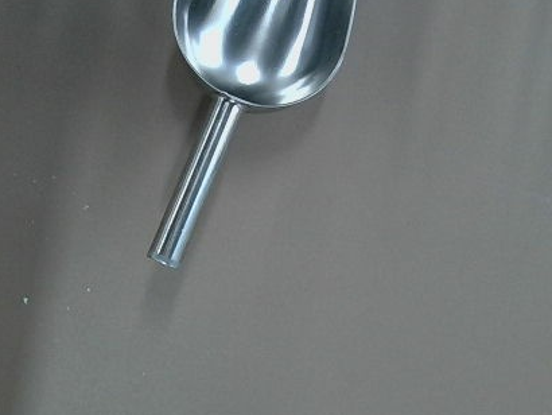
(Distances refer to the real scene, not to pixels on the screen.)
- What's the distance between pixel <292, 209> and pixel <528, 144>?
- Somewhere around 157 millimetres.
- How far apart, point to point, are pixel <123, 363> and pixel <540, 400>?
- About 270 millimetres, straight-line.
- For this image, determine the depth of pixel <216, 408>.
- About 382 millimetres from the camera.
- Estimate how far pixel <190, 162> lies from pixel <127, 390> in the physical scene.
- Roughly 150 millimetres.
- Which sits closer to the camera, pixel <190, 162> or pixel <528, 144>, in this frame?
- The closer one is pixel <190, 162>.
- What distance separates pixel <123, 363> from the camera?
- Somewhere near 371 millimetres.
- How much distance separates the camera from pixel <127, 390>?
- 372 millimetres from the camera.
